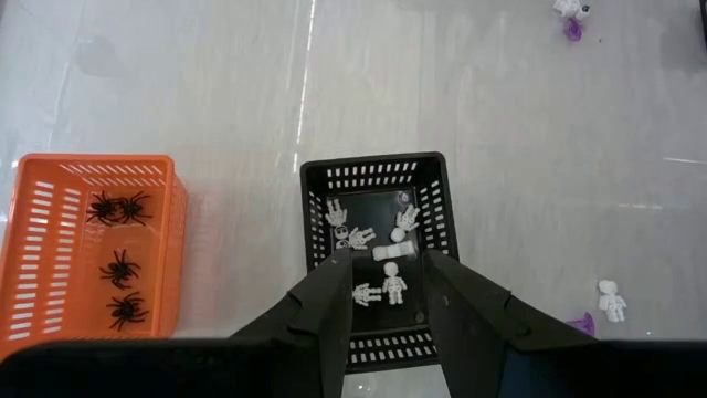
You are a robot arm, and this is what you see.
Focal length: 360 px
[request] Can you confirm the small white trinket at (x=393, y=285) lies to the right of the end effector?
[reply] Yes.
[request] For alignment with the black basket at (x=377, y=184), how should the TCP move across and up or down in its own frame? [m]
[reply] Shift 0.01 m right and 0.04 m down.
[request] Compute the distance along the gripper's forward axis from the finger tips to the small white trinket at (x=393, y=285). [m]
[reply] The small white trinket at (x=393, y=285): 0.16 m.
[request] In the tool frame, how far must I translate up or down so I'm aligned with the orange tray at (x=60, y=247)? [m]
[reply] Move the gripper 0.08 m down.
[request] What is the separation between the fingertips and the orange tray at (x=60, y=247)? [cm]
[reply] Estimated at 31 cm.
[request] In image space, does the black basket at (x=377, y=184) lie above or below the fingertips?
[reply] In the image, the black basket at (x=377, y=184) is above the fingertips.
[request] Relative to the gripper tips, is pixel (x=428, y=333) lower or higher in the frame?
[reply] In the frame, pixel (x=428, y=333) appears lower than the gripper tips.
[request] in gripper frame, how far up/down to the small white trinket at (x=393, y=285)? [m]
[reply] It's 0.11 m down.
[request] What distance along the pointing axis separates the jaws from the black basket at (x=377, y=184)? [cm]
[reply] About 20 cm, forward only.
